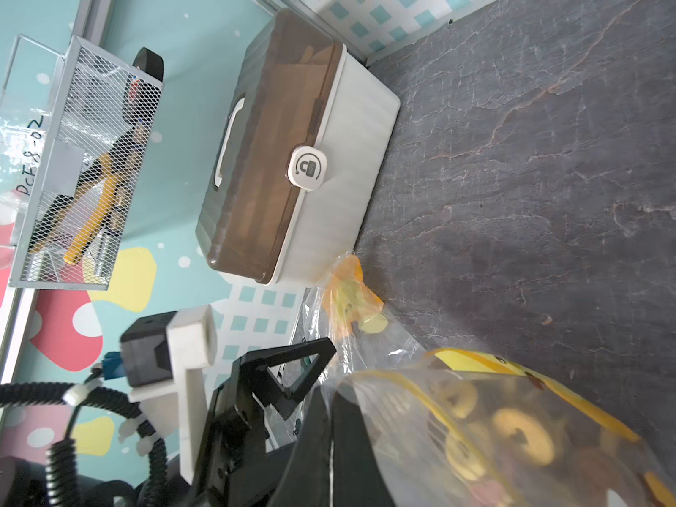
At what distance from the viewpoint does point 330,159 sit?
1.270 ft

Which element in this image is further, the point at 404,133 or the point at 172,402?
the point at 404,133

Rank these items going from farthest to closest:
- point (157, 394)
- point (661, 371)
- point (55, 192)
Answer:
point (55, 192)
point (661, 371)
point (157, 394)

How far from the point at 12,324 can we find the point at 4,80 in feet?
0.99

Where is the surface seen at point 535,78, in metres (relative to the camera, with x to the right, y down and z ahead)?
(0.205, -0.170, 0.297)

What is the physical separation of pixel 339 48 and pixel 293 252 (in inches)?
9.97

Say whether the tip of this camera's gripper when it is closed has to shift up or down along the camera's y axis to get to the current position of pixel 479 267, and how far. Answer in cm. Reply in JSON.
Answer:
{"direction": "up", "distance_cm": 3.5}

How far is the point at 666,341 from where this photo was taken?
19.9 cm

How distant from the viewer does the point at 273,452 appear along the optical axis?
0.15 meters

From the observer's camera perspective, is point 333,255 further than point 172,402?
Yes

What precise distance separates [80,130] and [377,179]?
0.38m

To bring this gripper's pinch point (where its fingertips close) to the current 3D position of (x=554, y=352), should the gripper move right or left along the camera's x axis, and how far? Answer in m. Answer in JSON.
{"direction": "right", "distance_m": 0.182}

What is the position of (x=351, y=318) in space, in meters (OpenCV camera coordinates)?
(0.019, 0.084, 0.404)

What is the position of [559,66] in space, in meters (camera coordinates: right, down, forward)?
(0.218, -0.172, 0.281)

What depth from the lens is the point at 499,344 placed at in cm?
27.7

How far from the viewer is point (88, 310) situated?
0.45m

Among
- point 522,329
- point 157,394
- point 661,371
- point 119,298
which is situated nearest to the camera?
point 157,394

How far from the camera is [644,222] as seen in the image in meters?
0.22

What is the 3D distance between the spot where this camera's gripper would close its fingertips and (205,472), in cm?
11.7

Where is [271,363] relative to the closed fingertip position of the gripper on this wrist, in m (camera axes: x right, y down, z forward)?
(-0.055, 0.040, 0.150)

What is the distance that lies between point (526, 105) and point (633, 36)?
81 millimetres

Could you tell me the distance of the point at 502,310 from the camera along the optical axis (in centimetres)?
28.1

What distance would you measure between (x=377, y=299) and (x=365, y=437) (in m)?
0.33

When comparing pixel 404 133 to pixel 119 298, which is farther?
pixel 119 298

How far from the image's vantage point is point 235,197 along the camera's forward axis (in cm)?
34.3

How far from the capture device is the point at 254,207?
13.98 inches

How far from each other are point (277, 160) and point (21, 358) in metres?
0.47
